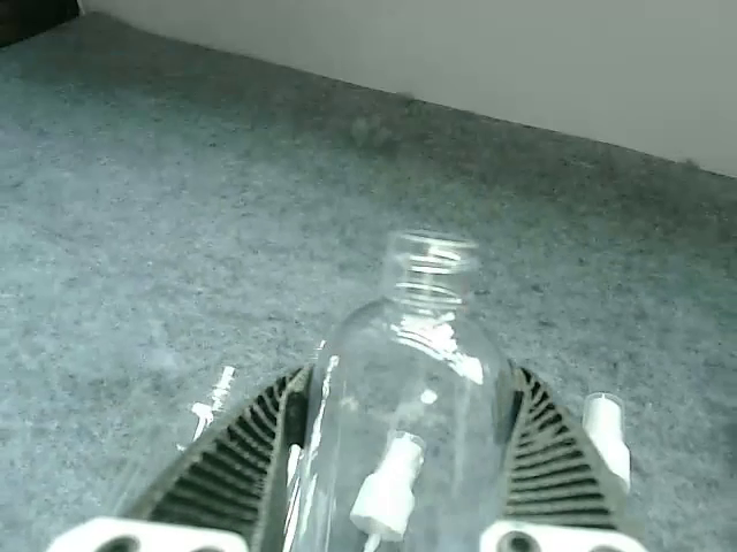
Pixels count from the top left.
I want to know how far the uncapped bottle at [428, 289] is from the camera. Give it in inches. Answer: approx. 4.5 in
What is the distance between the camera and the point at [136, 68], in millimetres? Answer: approx. 543 mm
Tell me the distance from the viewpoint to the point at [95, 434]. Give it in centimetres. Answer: approx. 24.5 cm
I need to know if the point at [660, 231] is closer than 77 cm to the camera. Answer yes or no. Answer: yes
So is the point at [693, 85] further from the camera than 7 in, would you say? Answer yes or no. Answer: yes
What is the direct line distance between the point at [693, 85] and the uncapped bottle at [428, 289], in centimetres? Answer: approx. 36.7 cm
